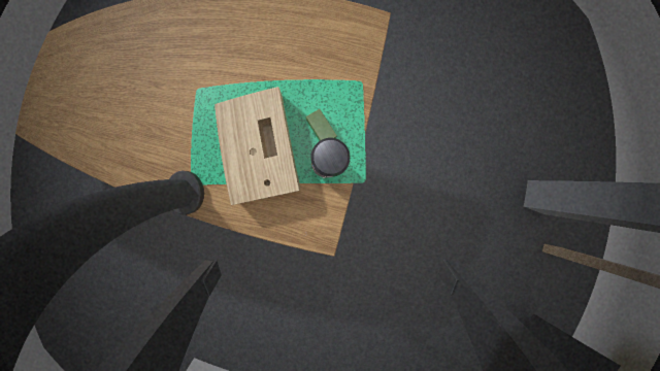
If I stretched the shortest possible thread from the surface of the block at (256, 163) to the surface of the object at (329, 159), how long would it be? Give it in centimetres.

3cm

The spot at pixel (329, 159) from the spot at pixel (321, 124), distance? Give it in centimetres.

13cm

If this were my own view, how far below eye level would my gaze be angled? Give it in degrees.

86°

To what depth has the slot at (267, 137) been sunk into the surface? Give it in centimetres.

4cm

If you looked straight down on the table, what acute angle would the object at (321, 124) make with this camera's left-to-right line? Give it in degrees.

58°

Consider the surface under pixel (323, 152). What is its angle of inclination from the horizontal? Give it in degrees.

0°

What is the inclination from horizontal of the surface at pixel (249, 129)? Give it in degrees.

0°

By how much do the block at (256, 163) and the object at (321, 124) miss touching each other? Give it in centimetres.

4cm

